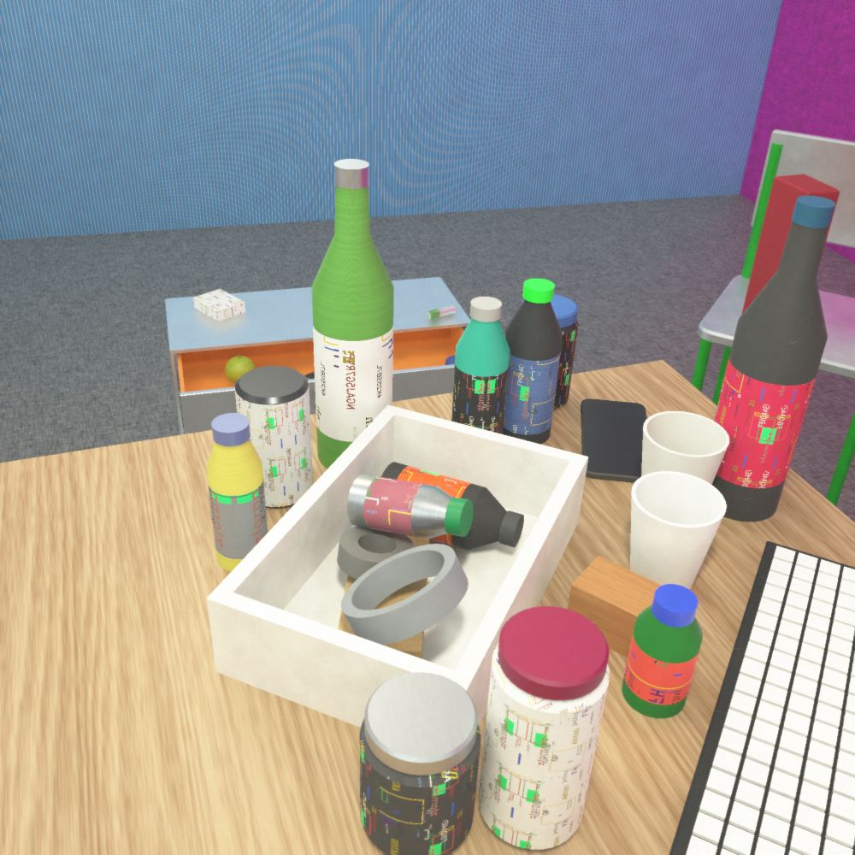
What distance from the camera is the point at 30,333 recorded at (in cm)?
309.9

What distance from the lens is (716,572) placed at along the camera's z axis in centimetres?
82.3

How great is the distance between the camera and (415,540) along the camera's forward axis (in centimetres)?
80.6

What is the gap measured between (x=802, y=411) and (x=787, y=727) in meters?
0.295

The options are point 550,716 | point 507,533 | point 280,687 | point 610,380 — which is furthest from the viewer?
point 610,380

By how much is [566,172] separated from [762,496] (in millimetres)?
3651

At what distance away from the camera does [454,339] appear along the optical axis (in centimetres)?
222.2

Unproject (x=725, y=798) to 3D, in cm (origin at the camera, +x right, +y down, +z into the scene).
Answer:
(19.5, 24.3, 60.8)

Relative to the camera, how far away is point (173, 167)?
380.6 centimetres

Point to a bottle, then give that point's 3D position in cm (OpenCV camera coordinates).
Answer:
[533, 364], at (10.6, -6.3, 93.0)

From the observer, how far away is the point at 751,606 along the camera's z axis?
0.767 metres

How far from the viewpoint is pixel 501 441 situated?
0.853 meters

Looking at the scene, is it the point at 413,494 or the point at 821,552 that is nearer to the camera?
the point at 413,494

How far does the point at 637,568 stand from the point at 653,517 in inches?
2.64

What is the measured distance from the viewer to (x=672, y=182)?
4465 millimetres

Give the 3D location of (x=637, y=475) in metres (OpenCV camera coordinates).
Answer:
(0.210, 0.048, 0.930)

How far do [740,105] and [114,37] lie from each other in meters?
2.776
